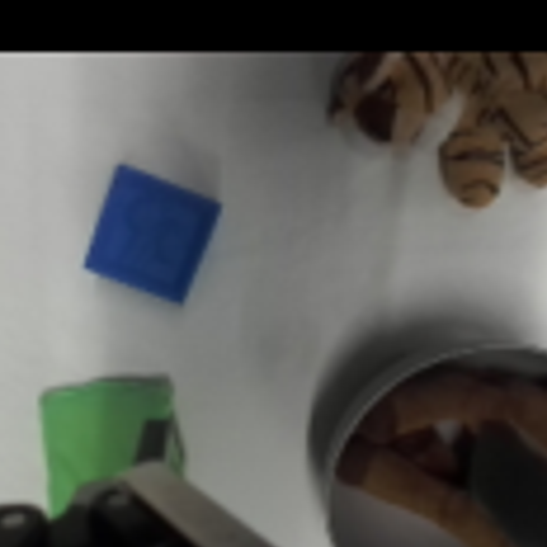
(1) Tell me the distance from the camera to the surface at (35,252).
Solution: 33.4 centimeters.
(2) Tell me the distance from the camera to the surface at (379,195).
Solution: 36.1 centimeters.
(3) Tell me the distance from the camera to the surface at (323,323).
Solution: 36.5 centimeters.
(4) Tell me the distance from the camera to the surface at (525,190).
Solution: 37.4 centimeters.
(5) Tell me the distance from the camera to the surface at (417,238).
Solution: 36.7 centimeters.
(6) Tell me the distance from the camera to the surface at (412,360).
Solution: 34.1 centimeters.
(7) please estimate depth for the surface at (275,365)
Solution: 36.3 centimeters.
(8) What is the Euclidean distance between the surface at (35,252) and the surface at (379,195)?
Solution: 20.9 centimeters.
